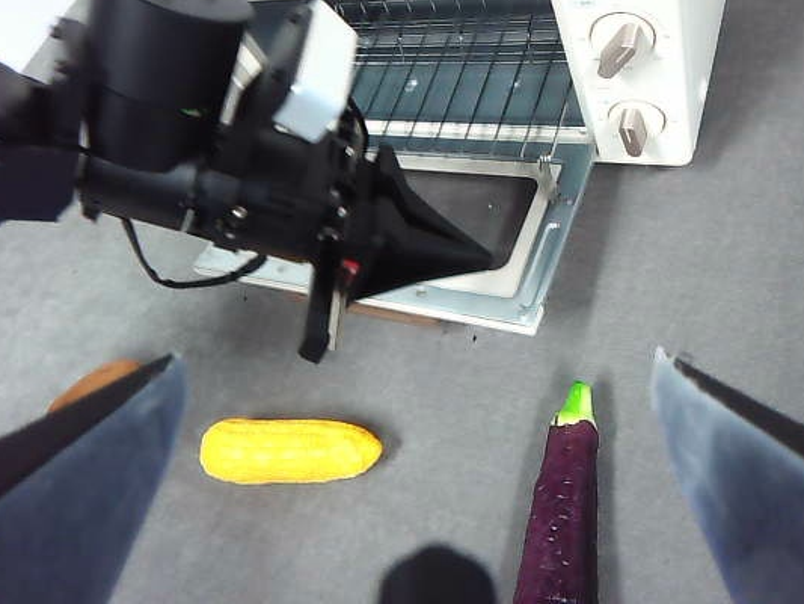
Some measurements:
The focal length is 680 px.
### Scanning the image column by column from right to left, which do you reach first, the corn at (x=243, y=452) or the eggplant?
the eggplant

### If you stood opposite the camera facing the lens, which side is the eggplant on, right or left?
left

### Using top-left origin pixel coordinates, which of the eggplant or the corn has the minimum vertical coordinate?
the corn

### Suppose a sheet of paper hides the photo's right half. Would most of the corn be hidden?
no

